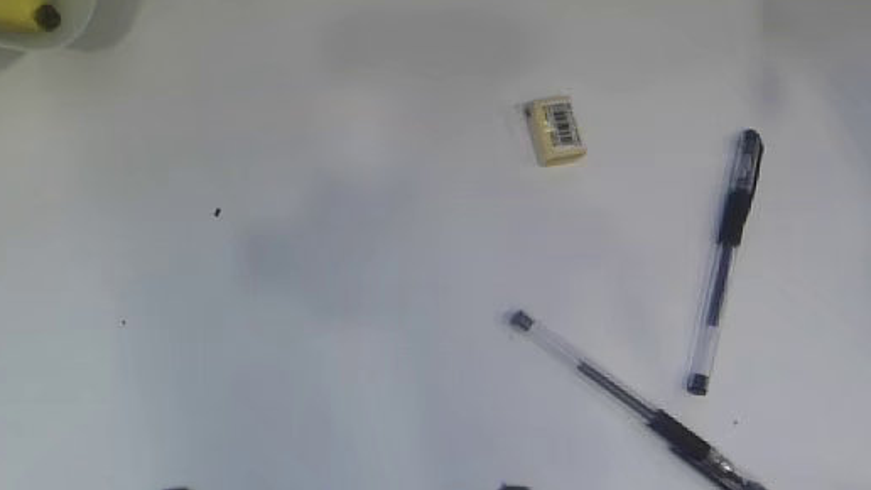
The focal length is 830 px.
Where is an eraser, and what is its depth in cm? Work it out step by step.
Location: (554, 130)
Edge pixels: (542, 98), (564, 162)
Size in pixels = sqrt((564 - 542)**2 + (162 - 98)**2) = 68 px
Actual size ~ 3.5 cm
Depth = focal length * actual size / size in pixels = 830 * 3.5 / 68 = 42.7 cm
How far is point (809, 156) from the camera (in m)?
0.463
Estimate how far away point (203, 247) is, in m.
0.376
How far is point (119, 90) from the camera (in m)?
0.385
